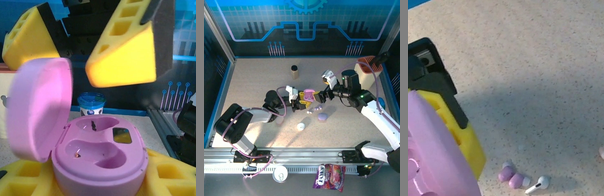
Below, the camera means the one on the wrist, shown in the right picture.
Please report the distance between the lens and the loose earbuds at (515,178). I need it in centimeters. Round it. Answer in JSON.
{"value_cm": 36}
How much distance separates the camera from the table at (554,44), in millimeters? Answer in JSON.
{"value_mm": 520}
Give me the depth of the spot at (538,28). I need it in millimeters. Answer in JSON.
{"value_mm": 556}
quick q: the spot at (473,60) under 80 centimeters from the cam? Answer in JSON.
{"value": true}
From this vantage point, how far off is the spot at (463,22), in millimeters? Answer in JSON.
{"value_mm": 607}
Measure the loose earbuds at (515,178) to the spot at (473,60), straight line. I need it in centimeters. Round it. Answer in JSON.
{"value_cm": 25}
